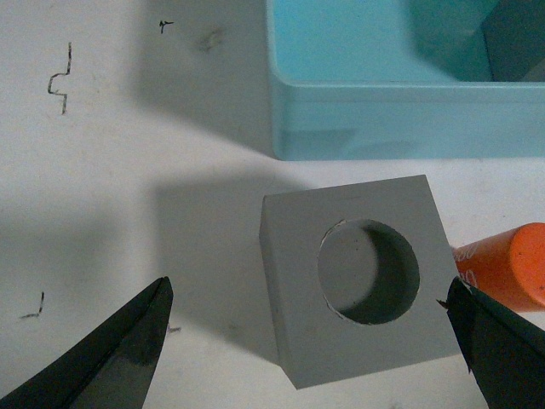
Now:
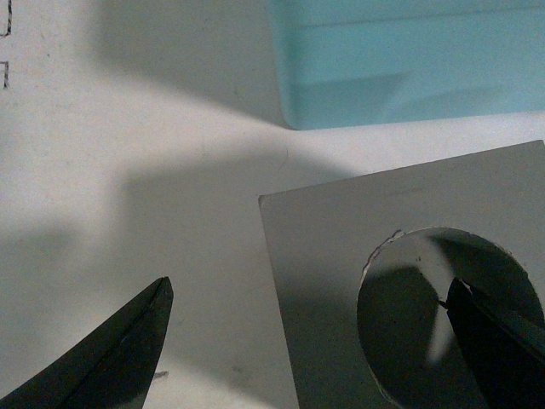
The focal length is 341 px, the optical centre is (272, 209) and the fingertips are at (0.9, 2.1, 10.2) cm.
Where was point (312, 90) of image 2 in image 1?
[296, 136]
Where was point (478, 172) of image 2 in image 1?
[389, 190]
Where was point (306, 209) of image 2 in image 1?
[290, 204]
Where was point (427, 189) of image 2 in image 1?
[360, 197]
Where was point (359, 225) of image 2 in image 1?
[320, 215]
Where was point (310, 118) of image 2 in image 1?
[292, 153]
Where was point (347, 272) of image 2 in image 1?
[311, 241]
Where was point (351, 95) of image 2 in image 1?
[321, 140]
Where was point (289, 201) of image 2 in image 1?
[280, 199]
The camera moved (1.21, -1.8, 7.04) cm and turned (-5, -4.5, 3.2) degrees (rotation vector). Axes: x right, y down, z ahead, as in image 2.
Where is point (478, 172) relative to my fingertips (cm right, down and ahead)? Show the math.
Match in image 1: (389, 190)
Lens distortion: small
Corrected for the turn = (389, 190) rotated by (5, 4.5, -3.2) degrees = (419, 151)
Parallax in x = 419 - 478 = -59 px
Pixels from centre = 419 - 272 = 147 px
Depth = (focal length * move right - pixels from centre * move ahead) / parallax = (341 * 1.21 - 147 * 7.04) / (-59) = (412.61 - 1034.88) / (-59) = -622.27 / (-59) = 10.5 cm
Right of the camera = (x - centre x) * depth / focal length = (478 - 272) * 10.5 / 341 = 6.3 cm
Down from the camera = (y - centre y) * depth / focal length = (172 - 209) * 10.5 / 341 = -1.1 cm
From the fingertips = (right, down, depth) - fingertips = (6.3, -1.1, 10.5) - (0.9, 2.1, 10.2) = (5.4, -3.2, 0.3) cm
If I closed now, would that point be between the fingertips? no
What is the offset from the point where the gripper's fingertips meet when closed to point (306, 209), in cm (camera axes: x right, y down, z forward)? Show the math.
Match in image 1: (290, 204)
Lens distortion: small
Corrected for the turn = (290, 204) rotated by (5, 4.5, -3.2) degrees = (316, 172)
Parallax in y = 172 - 209 = -37 px
Pixels from centre = 172 - 209 = -37 px
Depth = (focal length * move down - pixels from centre * move ahead) / parallax = (341 * (-1.8) - (-37) * 7.04) / (-37) = (-613.8 - (-260.48)) / (-37) = -353.32 / (-37) = 9.5 cm
Right of the camera = (x - centre x) * depth / focal length = (306 - 272) * 9.5 / 341 = 0.9 cm
Down from the camera = (y - centre y) * depth / focal length = (209 - 209) * 9.5 / 341 = 0.0 cm
From the fingertips = (right, down, depth) - fingertips = (0.9, 0.0, 9.5) - (0.9, 2.1, 10.2) = (0.0, -2.1, -0.7) cm
If I closed now, would that point be between the fingertips? no
